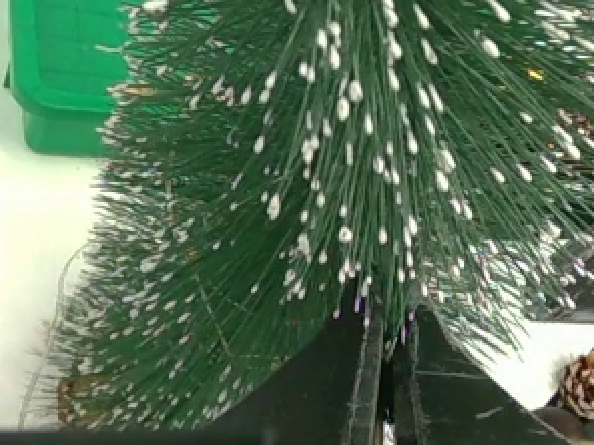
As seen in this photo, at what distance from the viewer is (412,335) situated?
0.358 ft

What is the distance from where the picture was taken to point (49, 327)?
0.395 metres

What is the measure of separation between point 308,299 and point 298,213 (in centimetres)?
1.6

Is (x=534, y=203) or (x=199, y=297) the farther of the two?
(x=199, y=297)

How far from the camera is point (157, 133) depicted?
17.1 cm

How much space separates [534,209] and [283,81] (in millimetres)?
50

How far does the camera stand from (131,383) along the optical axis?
18.5 cm

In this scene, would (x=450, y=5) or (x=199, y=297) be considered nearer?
(x=450, y=5)

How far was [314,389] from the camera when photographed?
0.091 m

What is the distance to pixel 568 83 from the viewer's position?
12.9cm

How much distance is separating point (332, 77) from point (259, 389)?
5.2 centimetres

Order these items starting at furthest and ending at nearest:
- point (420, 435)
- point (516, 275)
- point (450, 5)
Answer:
point (516, 275)
point (450, 5)
point (420, 435)

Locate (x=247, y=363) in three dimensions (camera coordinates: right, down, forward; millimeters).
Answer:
(-9, 28, 159)

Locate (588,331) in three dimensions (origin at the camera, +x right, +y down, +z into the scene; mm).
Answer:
(214, 80, 557)

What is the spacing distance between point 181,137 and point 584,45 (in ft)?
0.271

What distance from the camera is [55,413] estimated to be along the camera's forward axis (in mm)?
376

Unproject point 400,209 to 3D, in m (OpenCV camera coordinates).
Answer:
(0.017, -0.002, 0.128)

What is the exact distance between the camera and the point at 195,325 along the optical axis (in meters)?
0.169

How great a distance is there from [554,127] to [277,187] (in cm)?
5.0

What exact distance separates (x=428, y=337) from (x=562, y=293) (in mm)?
122

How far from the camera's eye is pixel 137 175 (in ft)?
0.593

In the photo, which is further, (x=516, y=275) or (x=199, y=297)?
(x=199, y=297)

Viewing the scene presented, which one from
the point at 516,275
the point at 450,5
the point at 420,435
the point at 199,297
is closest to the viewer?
the point at 420,435
